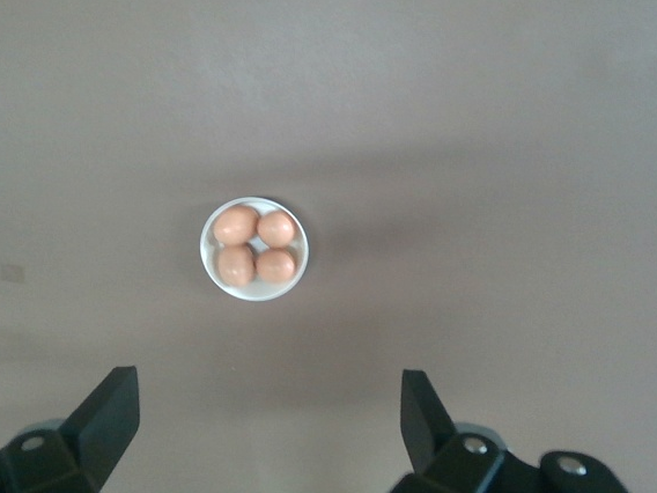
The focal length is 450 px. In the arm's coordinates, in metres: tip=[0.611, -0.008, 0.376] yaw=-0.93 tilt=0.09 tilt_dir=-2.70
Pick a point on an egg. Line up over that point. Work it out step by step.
Egg: at (234, 229)
Spot straight below the gripper: (298, 202)
Offset right in the image ≈ -0.068 m
Offset up in the image ≈ -0.021 m
Image right, in the arm's axes = (cos(yaw), sin(yaw)) = (cos(-0.93), sin(-0.93)) = (0.598, -0.802)
Image up, in the arm's axes = (-sin(yaw), cos(yaw)) = (0.802, 0.598)
Move = offset right × image right + offset up × image up = -0.068 × (0.598, -0.802) + (-0.021) × (0.802, 0.598) = (-0.058, 0.042) m
Target = tip + move = (0.611, -0.008) + (-0.058, 0.042) = (0.553, 0.034) m
Length of the move = √((-0.058)² + 0.042²) = 0.072 m
Lined up before moving (within 0.02 m)? 0.072 ≥ 0.02, so no
